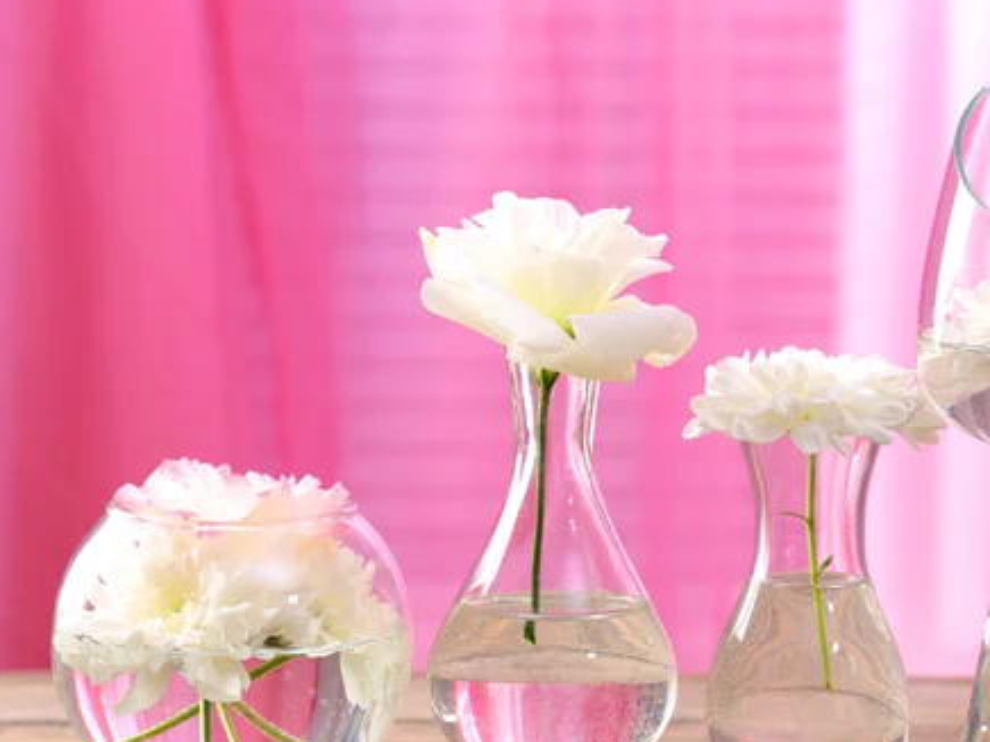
Need the green flower stem near (541,500)'s length. No need to be exact.
8 centimeters

Quick one: depth of the green flower stem near (541,500)? No need to be exact.
97 centimeters

What depth does the camera see the bouquet in bowl vase near (230,638) at? No need to be exact.
94 centimeters

